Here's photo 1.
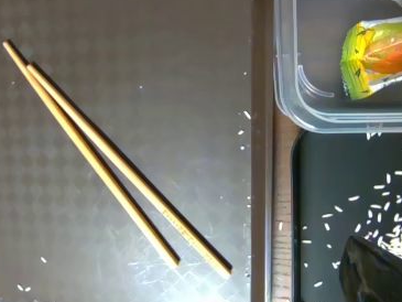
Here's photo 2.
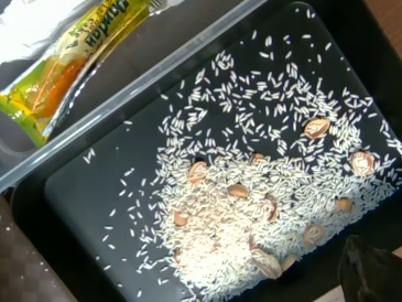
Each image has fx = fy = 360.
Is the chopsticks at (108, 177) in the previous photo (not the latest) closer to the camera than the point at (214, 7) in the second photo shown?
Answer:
No.
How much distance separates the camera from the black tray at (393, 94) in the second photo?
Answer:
10 in.
